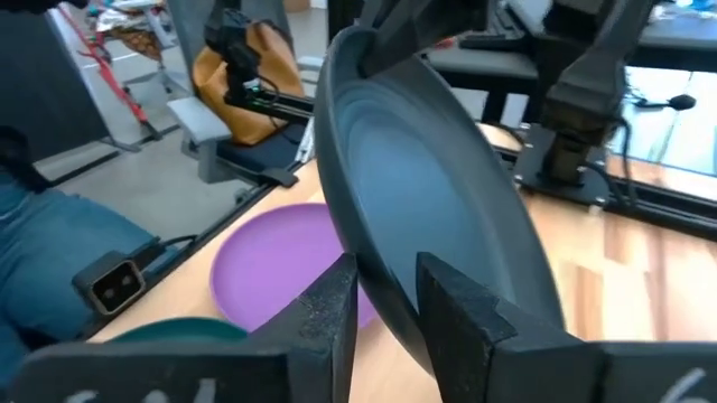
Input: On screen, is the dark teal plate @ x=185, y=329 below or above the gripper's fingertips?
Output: below
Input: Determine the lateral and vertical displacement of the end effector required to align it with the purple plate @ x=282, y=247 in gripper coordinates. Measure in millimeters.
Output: 99 millimeters left, 145 millimeters down
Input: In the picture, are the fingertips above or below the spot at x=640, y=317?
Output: above
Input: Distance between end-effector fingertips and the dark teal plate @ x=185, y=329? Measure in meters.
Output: 0.289 meters
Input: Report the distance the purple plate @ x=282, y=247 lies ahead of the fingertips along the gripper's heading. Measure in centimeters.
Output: 28.9 centimeters
